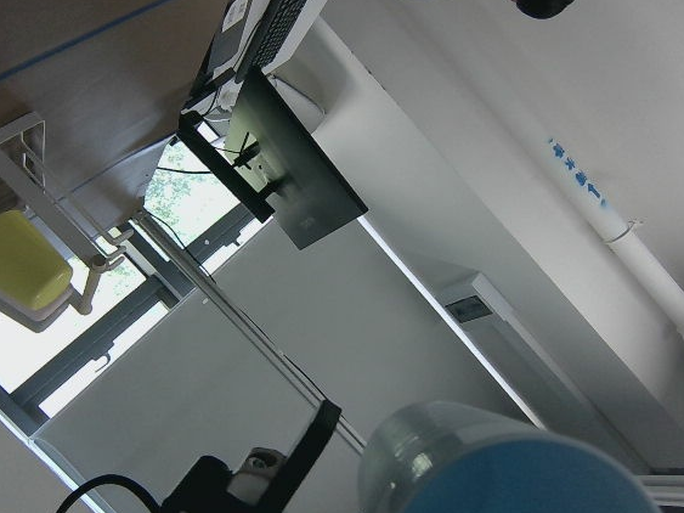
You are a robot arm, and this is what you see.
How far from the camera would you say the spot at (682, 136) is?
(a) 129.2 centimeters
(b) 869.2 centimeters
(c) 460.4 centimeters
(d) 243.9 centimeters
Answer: d
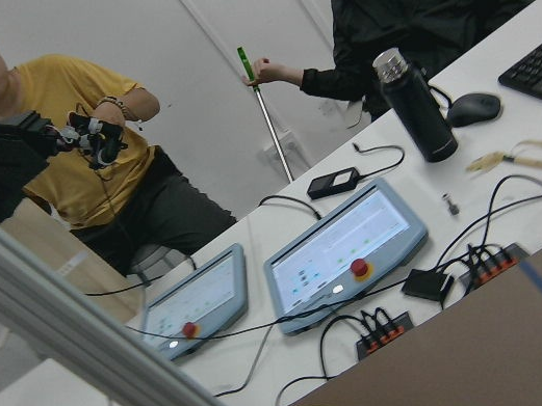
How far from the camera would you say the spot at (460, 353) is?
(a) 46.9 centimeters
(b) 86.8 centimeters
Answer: a
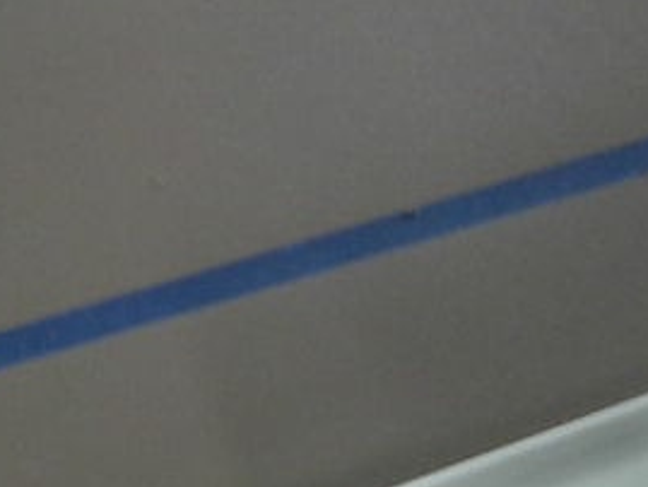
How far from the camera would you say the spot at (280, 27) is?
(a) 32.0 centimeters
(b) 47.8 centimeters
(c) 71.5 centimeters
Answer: a
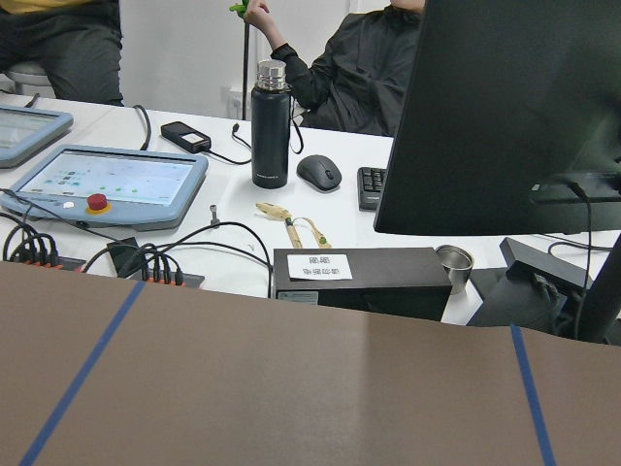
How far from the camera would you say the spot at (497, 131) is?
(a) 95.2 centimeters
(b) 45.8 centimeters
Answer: b
